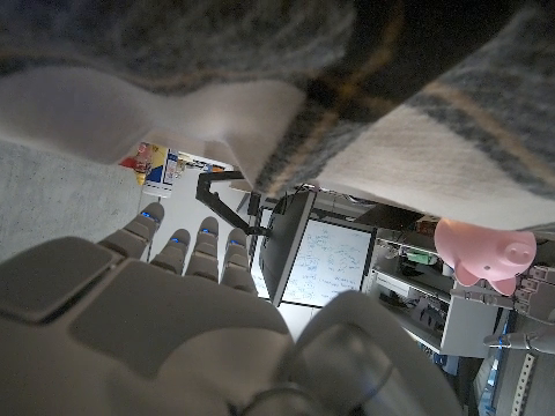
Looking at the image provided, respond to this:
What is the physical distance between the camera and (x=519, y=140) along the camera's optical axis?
89 millimetres

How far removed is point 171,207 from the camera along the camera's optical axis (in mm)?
2336

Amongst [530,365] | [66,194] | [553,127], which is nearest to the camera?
[553,127]

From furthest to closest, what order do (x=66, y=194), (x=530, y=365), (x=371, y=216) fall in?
1. (x=530, y=365)
2. (x=371, y=216)
3. (x=66, y=194)

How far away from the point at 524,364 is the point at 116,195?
275.4 centimetres

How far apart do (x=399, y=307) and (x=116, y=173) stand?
269.8 centimetres

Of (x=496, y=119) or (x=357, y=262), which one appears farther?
(x=357, y=262)

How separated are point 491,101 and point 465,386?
2863mm

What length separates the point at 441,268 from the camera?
7.746 ft

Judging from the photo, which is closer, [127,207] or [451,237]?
[451,237]

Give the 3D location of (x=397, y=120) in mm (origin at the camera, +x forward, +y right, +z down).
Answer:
(99, 43, -29)

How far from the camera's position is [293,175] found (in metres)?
0.110

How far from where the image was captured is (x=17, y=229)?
0.493 m

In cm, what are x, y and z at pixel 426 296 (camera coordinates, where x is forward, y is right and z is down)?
(238.1, 129.4, 72.5)

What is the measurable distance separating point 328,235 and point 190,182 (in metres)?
1.477

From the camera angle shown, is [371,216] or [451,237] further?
[371,216]

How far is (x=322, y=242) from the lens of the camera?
2.673 metres

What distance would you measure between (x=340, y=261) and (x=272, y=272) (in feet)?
6.451

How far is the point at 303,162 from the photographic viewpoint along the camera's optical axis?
101 millimetres

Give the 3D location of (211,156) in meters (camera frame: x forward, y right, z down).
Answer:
(0.671, -0.180, -0.126)

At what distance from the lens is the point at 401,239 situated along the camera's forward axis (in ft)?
8.985

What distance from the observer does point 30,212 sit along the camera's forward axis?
52.5 cm

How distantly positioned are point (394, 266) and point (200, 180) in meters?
2.463
